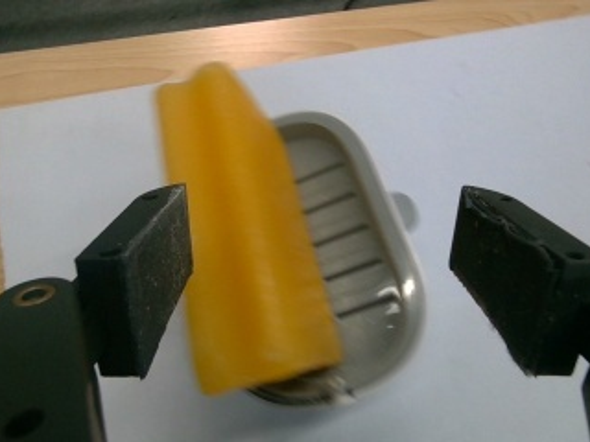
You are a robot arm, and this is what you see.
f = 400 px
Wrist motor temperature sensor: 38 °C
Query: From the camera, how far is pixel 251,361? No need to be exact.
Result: 15 cm.
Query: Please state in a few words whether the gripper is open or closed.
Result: The gripper is open.
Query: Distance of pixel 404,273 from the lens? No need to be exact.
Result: 17 cm.
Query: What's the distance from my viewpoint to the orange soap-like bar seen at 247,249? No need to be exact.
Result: 17 cm.
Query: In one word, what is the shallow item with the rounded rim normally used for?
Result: Holding
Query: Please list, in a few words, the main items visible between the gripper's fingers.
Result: A yellow-orange block and a grey ribbed dish.
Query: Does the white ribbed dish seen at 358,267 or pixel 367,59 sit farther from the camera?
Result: Pixel 367,59.
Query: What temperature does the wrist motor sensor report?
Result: The wrist motor sensor reports a temperature of 38 °C.
